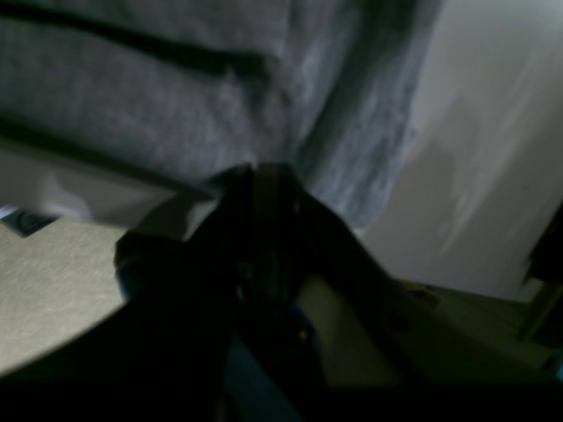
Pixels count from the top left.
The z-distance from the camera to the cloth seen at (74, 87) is eight centimetres.
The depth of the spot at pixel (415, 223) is twenty-three centimetres.
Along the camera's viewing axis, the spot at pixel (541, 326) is one hundred fifty-nine centimetres out.
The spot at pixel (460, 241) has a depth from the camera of thirty centimetres.
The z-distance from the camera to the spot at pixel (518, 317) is one hundred sixty-three centimetres.
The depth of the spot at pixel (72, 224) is eighty centimetres.
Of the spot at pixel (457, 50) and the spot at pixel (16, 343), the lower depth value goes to the spot at pixel (457, 50).
